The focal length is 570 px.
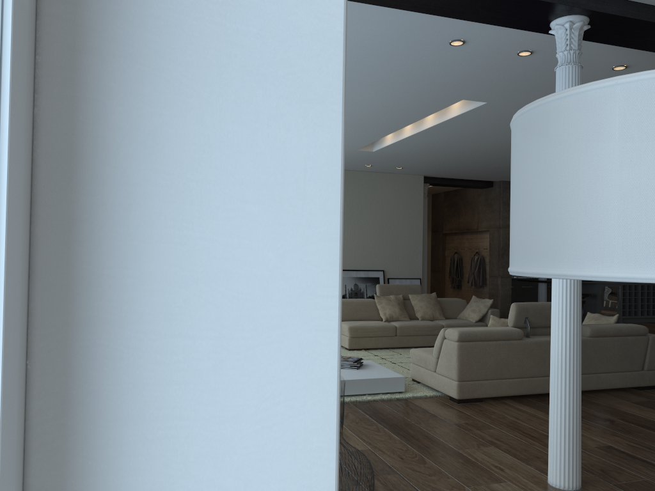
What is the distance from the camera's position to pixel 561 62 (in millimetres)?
3547

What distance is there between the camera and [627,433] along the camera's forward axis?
460 cm

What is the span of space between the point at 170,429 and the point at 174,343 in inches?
3.5

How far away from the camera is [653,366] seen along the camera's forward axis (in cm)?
614

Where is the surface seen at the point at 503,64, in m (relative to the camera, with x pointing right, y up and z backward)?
(1.45, 1.49, -4.68)

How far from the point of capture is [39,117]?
0.56m

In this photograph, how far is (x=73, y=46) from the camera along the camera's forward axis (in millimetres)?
571

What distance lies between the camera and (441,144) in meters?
8.05

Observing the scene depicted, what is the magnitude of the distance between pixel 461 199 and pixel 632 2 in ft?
31.7

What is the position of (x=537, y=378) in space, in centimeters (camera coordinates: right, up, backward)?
(210, -133, -568)

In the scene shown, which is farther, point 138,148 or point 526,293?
point 526,293

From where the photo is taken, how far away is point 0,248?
451 mm

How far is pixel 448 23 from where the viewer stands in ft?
12.7

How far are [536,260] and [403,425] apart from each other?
382 centimetres

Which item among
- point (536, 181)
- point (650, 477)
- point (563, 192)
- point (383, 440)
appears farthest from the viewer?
point (383, 440)

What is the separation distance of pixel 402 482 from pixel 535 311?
3005 millimetres

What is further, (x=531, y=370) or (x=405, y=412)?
(x=531, y=370)

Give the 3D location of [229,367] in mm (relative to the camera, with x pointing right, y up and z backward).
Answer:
(-106, -133, -617)

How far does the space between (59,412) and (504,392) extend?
5515 millimetres

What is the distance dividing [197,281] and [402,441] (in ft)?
13.2

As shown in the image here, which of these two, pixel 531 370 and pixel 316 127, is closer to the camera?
pixel 316 127

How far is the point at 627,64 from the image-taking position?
4.61 meters

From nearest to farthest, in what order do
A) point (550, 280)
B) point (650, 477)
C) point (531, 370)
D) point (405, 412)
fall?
point (650, 477) → point (405, 412) → point (531, 370) → point (550, 280)
